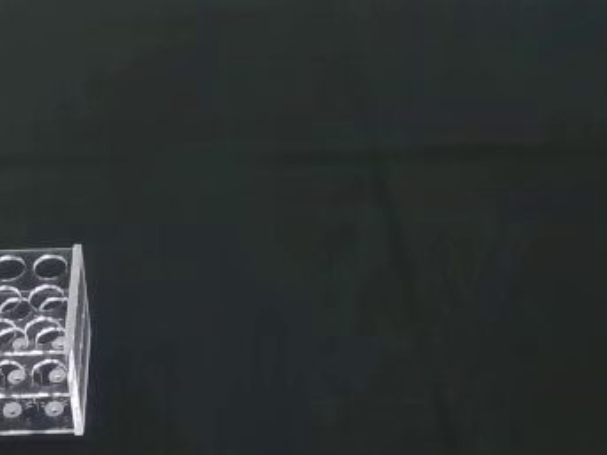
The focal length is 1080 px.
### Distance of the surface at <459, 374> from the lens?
66.1 centimetres

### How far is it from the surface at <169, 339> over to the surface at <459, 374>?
17.6 centimetres

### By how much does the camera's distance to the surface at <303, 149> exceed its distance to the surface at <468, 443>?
18.9 centimetres

